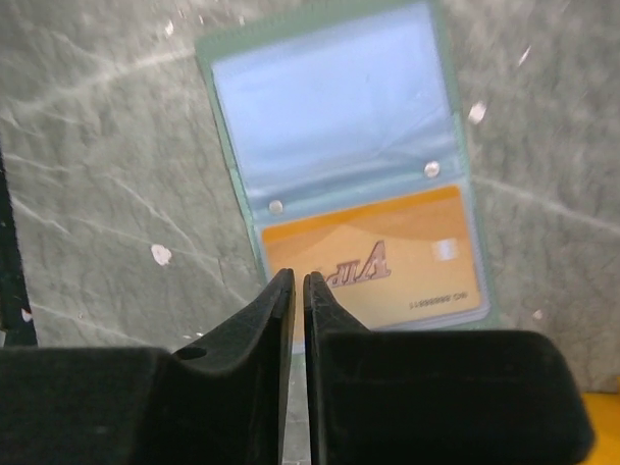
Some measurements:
camera-to-point x=257, y=424 distance: 0.065 m
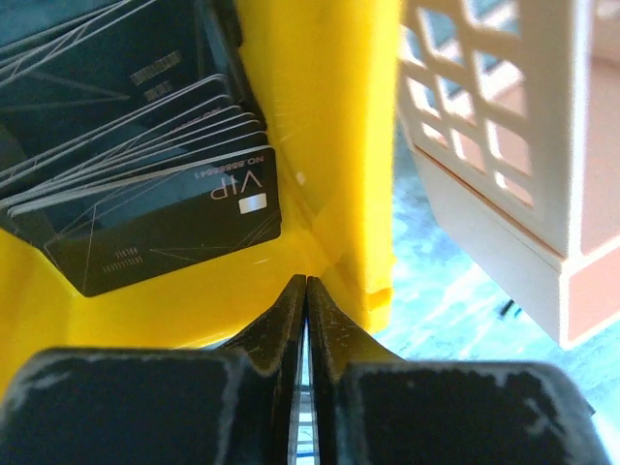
camera-to-point x=408, y=320 distance: 0.268 m
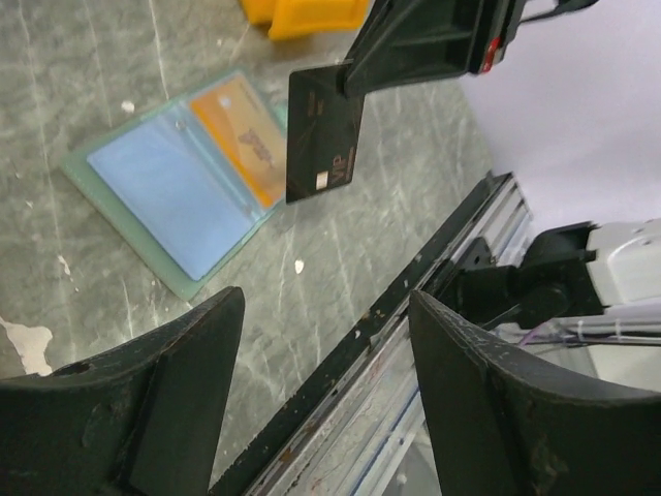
camera-to-point x=543, y=339 distance: 0.641 m
